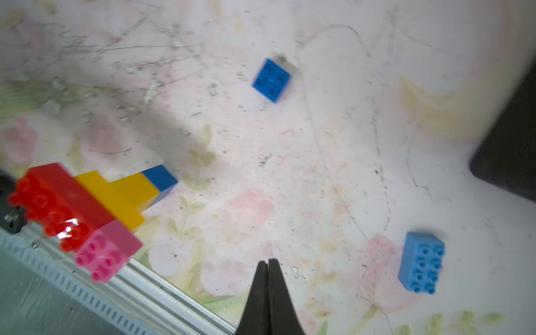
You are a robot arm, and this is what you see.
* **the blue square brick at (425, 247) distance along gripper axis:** 91 millimetres
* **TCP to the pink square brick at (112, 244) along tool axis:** 40 millimetres
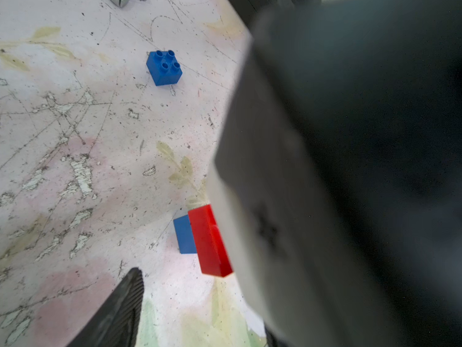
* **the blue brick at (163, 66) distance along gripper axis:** 204 millimetres
